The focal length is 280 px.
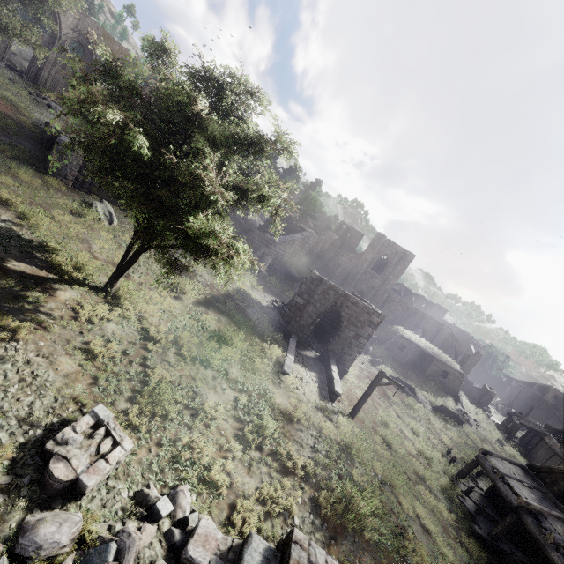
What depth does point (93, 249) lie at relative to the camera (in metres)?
14.1

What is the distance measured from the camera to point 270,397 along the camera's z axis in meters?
12.3

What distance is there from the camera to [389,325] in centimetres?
3688

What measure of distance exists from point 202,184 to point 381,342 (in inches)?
1189

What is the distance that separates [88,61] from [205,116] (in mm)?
38583

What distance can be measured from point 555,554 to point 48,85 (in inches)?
2145

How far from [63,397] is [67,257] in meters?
7.30

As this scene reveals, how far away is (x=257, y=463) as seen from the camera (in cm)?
957

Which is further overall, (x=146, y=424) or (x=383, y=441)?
(x=383, y=441)

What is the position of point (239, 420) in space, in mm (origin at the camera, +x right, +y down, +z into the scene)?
(-1614, 5241, 10648)

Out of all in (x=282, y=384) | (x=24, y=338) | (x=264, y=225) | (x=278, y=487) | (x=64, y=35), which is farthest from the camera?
(x=264, y=225)

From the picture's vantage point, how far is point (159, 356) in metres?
10.9

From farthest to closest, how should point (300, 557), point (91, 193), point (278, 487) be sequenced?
1. point (91, 193)
2. point (278, 487)
3. point (300, 557)

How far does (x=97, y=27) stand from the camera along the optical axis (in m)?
32.3

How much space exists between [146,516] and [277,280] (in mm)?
28361

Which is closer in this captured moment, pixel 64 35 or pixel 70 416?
pixel 70 416

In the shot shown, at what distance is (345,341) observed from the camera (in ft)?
65.8

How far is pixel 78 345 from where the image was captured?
8828 millimetres

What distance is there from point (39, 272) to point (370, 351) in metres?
27.3

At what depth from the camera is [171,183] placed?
8.88 meters

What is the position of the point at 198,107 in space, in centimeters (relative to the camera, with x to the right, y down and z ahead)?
(-244, -513, 827)

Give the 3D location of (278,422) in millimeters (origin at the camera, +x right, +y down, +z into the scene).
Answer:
(-158, 5584, 11203)

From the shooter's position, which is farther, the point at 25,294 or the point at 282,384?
the point at 282,384
